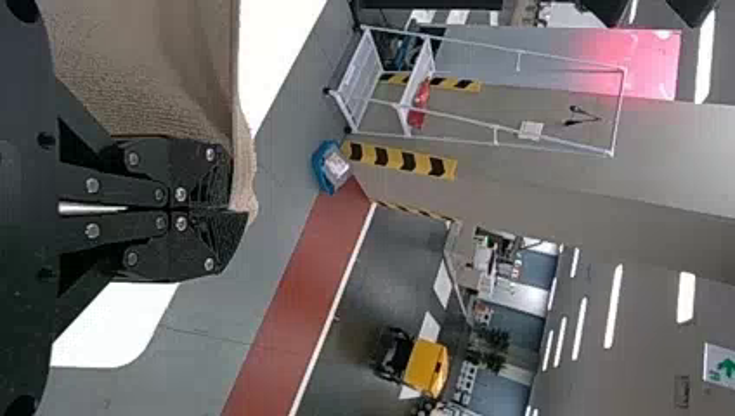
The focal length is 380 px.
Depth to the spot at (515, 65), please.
2.504 metres
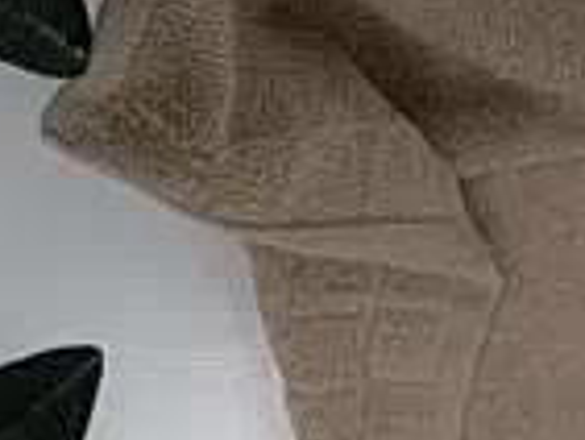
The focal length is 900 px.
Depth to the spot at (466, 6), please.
0.252 metres
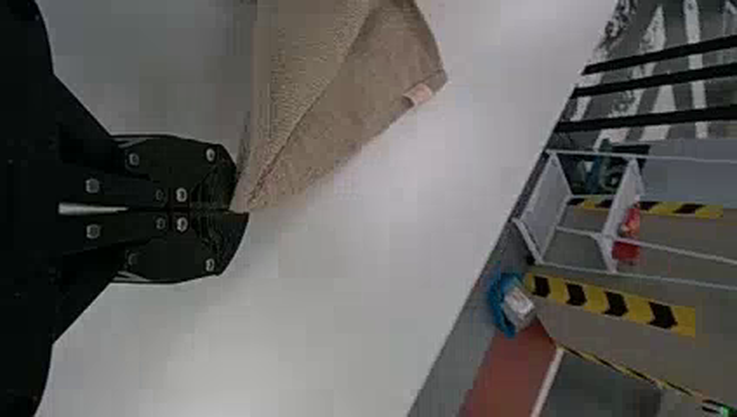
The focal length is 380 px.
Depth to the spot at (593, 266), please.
2.036 metres
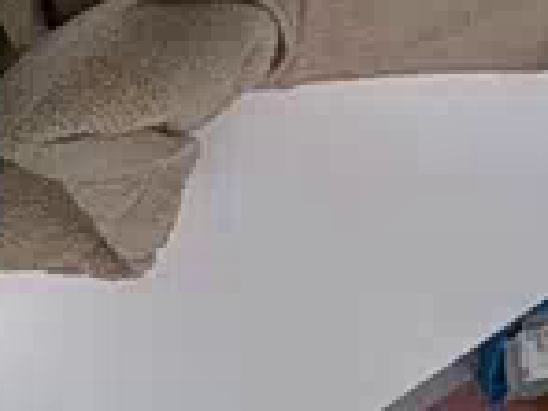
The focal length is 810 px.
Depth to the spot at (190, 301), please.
0.453 metres
